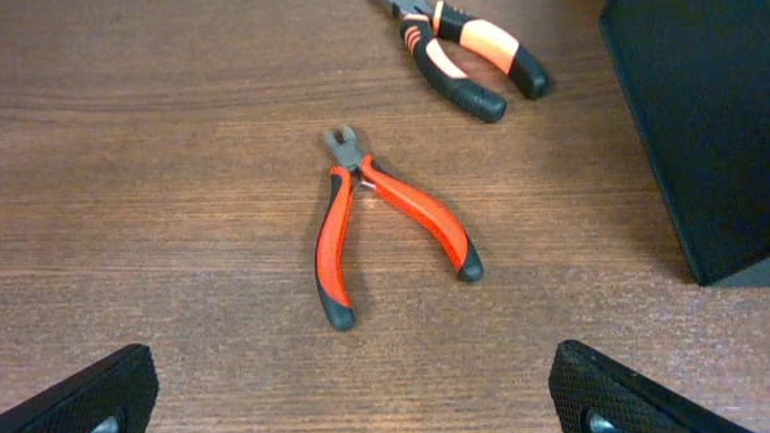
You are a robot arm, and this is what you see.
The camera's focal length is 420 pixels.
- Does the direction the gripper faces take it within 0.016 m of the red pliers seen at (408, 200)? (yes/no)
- No.
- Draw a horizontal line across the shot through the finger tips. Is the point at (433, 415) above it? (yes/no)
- No.
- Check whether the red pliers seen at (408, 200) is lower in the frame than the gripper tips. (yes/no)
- No.
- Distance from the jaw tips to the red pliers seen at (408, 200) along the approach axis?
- About 0.115 m.
